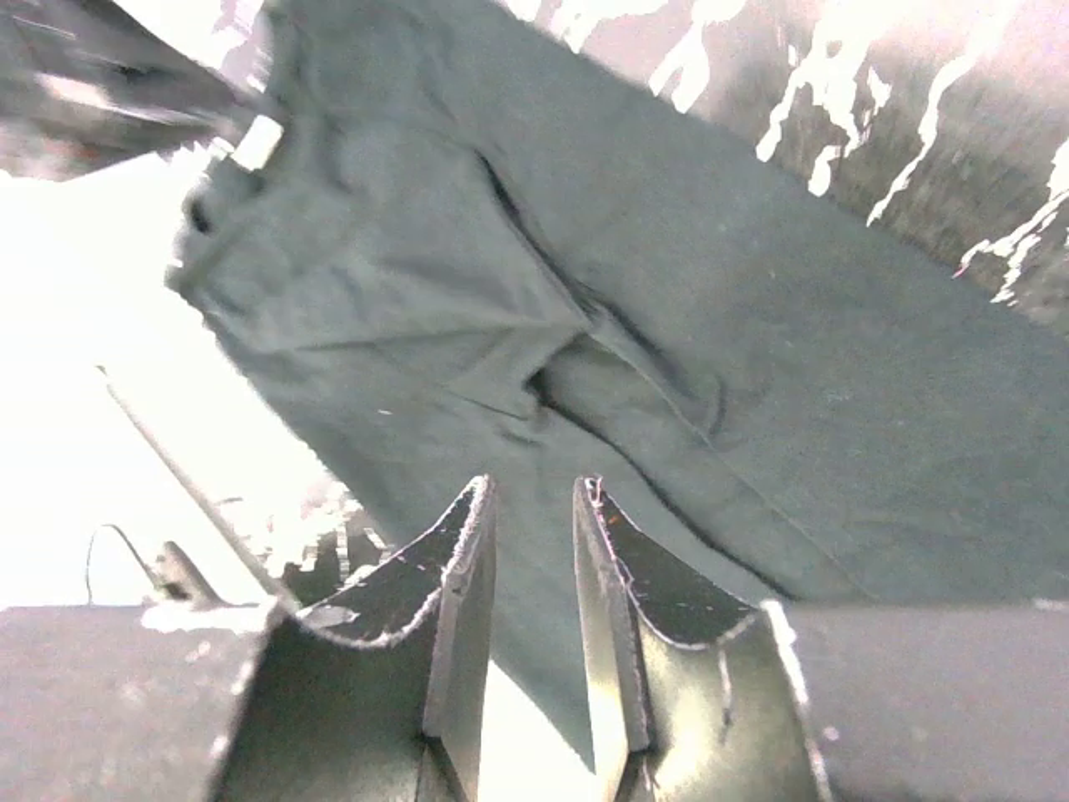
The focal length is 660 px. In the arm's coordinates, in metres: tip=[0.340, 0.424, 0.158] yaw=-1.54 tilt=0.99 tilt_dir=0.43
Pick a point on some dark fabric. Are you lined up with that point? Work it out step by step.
Dark fabric: pixel (495, 266)
Going straight down, the gripper lands at: (717, 456)
Gap right in the picture ≈ -0.107 m
Gap up in the picture ≈ 0.092 m
Picture right, in the arm's axes = (cos(yaw), sin(yaw)) = (cos(-1.54), sin(-1.54)) = (0.031, -1.000)
Picture up, in the arm's axes = (-sin(yaw), cos(yaw)) = (1.000, 0.031)
Move = gap right · picture right + gap up · picture up = -0.107 · (0.031, -1.000) + 0.092 · (1.000, 0.031) = (0.089, 0.110) m
Target = tip + move = (0.340, 0.424) + (0.089, 0.110) = (0.429, 0.534) m
Distance to move = √(0.089² + 0.110²) = 0.141 m
Lined up (within 0.02 m)? 0.141 ≥ 0.02, so no
